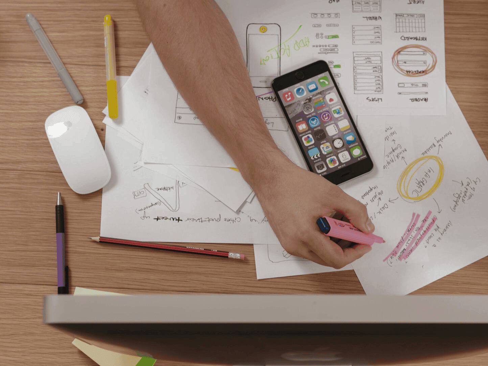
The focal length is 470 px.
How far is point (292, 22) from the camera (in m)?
0.580
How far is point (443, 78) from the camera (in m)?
0.572
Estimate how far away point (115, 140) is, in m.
0.556
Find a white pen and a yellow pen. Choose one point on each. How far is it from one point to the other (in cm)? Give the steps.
White pen: at (54, 58), depth: about 56.4 cm
Yellow pen: at (110, 67), depth: about 56.0 cm
Offset in the image plane: about 7.0 cm
Depth offset = 56.4 - 56.0 = 0.4 cm
Total distance = sqrt(offset in the image plane^2 + depth offset^2) = sqrt(7.0^2 + 0.4^2) = 7.0 cm
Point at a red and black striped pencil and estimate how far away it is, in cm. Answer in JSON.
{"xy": [169, 247], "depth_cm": 53.1}
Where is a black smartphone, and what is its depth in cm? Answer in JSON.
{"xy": [322, 123], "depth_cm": 55.3}
